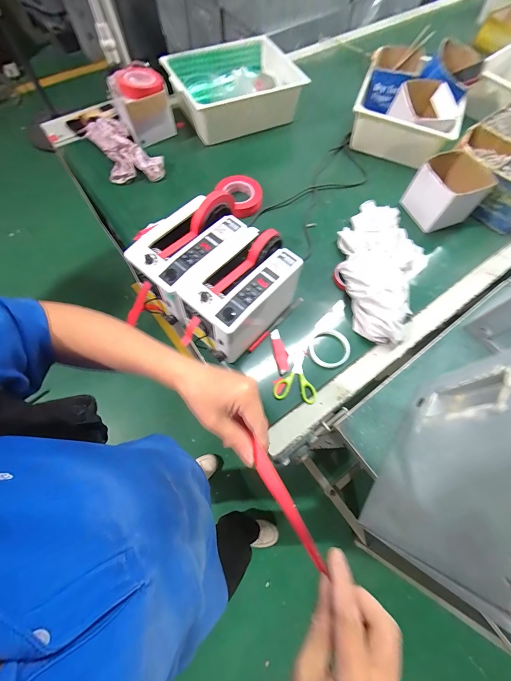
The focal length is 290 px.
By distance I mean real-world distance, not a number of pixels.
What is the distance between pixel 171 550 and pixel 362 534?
98.4cm

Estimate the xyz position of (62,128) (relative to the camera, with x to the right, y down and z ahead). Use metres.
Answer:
(-0.567, -0.624, 0.842)

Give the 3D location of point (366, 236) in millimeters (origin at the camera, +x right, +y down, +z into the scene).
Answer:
(281, -263, 724)

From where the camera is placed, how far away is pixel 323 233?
74.6cm

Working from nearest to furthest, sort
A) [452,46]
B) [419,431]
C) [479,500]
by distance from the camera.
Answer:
1. [479,500]
2. [419,431]
3. [452,46]

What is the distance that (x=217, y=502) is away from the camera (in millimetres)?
1133

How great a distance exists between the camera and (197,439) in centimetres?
125.6

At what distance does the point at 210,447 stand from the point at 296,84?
4.288 feet

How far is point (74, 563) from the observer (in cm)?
19.1

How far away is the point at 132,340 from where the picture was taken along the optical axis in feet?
0.98

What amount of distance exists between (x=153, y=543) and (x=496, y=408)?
41.8cm

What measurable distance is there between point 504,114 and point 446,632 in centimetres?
163.2

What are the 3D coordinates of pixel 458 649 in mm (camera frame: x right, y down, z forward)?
(684, 1042, 964)

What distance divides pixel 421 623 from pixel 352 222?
4.588 ft

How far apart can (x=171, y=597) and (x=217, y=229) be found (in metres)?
0.55

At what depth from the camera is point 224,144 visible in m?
0.90

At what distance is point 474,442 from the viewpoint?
14.38 inches

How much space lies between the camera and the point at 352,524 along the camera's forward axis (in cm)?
103.9

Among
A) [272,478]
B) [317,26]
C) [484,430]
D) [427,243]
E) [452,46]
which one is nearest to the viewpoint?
[272,478]

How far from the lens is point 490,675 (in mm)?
982

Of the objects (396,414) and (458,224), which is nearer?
(396,414)

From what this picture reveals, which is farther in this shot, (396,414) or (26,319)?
(396,414)
